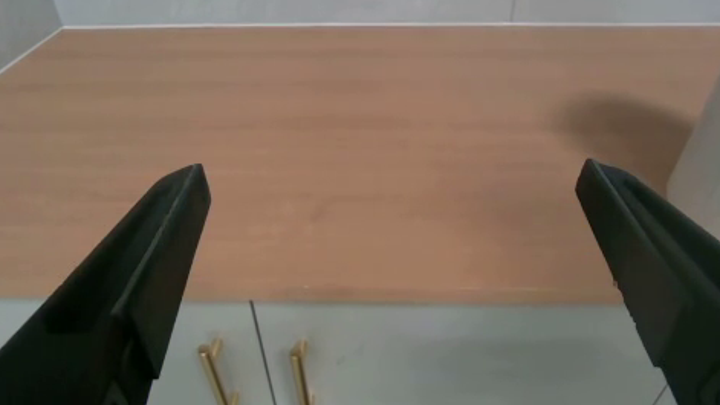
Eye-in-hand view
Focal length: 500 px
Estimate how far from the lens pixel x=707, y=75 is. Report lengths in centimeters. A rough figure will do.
Roughly 68 cm from the viewpoint.
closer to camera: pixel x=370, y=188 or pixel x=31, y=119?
Closer: pixel x=370, y=188
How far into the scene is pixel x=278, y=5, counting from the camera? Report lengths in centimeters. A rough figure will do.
Its depth is about 83 cm.
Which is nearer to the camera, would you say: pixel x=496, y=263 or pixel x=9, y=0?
Pixel x=496, y=263 is closer to the camera.
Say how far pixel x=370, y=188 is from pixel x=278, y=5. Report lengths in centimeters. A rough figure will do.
They're about 48 cm apart.
